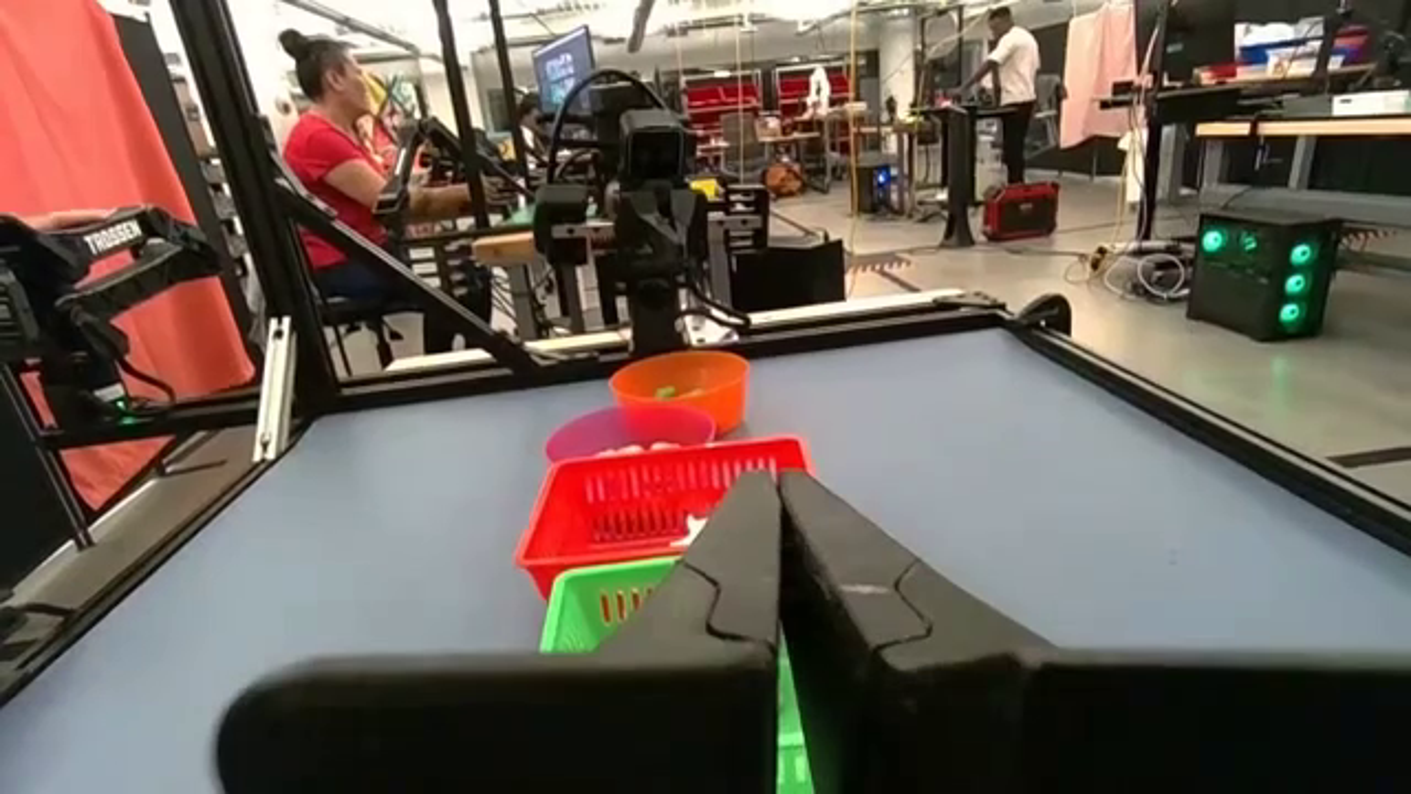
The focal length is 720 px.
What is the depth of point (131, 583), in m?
0.463
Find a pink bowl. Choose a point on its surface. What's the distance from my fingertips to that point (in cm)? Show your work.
Where the fingertips would meet: pixel (775, 522), depth: about 10.9 cm
Pink bowl: pixel (644, 426), depth: about 53.8 cm
Forward = object depth - fingertip depth = 53.8 - 10.9 = 42.9 cm
Right of the fingertips: about -5.7 cm
Down from the fingertips: about 0.1 cm
Distance = sqrt(forward^2 + right^2 + down^2) = sqrt(42.9^2 + (-5.7)^2 + 0.1^2) = 43.3 cm
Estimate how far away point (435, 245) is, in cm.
205.2
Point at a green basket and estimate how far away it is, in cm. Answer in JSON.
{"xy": [600, 594], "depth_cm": 31.5}
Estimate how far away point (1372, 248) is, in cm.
312.8
